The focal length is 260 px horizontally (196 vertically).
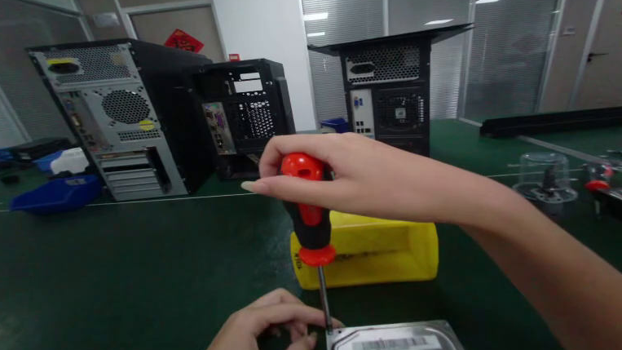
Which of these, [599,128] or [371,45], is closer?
[371,45]

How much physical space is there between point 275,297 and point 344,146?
0.218 meters

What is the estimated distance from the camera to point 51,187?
2.069 ft

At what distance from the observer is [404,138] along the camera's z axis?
1.791 feet

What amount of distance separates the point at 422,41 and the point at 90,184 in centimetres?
79.5

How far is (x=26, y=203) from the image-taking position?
1.920 ft

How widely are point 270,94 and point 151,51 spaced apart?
0.953ft

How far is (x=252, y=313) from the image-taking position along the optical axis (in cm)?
24.2

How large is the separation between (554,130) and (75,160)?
5.041ft

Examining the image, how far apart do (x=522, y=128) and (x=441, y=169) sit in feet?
3.095

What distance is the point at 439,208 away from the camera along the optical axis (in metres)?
0.121

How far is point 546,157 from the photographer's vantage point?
0.395 metres

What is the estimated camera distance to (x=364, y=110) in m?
0.521

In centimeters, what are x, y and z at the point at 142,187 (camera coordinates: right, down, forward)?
(-37.6, 3.3, 58.3)

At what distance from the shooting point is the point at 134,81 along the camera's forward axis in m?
0.437

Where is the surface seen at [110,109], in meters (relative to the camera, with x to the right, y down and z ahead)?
(-0.392, -0.172, 0.470)

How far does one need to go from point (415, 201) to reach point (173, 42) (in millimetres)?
3798

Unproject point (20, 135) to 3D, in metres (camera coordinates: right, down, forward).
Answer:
(-2.993, -0.550, 2.529)

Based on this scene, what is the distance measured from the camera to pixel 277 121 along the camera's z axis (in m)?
0.557
